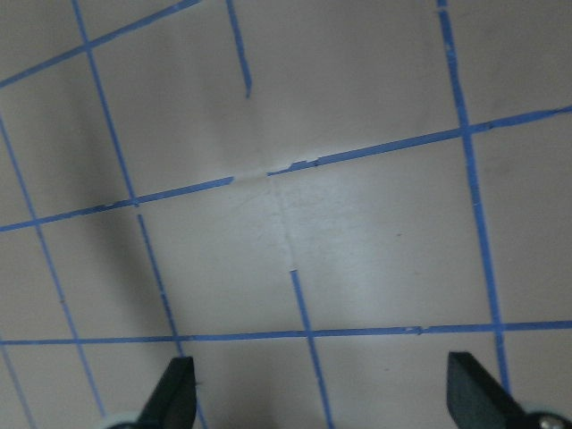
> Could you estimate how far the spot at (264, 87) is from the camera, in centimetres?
Close to 53.2 centimetres.
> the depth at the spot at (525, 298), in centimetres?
I'd estimate 47.6 centimetres.
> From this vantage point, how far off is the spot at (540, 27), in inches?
Approximately 16.2 inches.
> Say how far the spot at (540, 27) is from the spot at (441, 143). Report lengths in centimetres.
Around 14.6 centimetres.
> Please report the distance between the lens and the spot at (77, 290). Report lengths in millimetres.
Estimated at 755 millimetres.
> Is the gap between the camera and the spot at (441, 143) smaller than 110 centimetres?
Yes.
